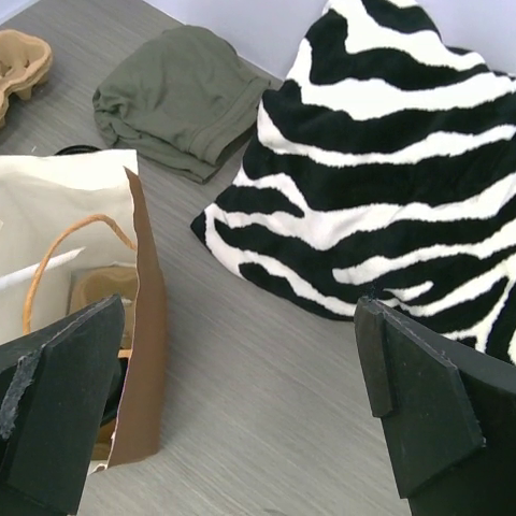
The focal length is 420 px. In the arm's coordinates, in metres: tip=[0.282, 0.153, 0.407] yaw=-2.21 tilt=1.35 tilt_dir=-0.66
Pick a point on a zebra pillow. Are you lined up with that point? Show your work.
Zebra pillow: at (412, 176)
Going straight down, the gripper lands at: (212, 423)
Error right in the picture: about 0.193 m
Error up in the picture: about 0.223 m
Picture right, in the arm's axes = (cos(yaw), sin(yaw)) = (cos(-2.21), sin(-2.21)) = (-0.597, -0.803)
Picture up, in the arm's axes = (-sin(yaw), cos(yaw)) = (0.803, -0.597)
Move = error right * picture right + error up * picture up = 0.193 * (-0.597, -0.803) + 0.223 * (0.803, -0.597) = (0.064, -0.288) m
Goal = tip + move = (0.282, 0.153) + (0.064, -0.288) = (0.346, -0.135) m
Length of the move = sqrt(0.064^2 + (-0.288)^2) = 0.295 m
Lined up (within 0.02 m)? 0.295 >= 0.02, so no
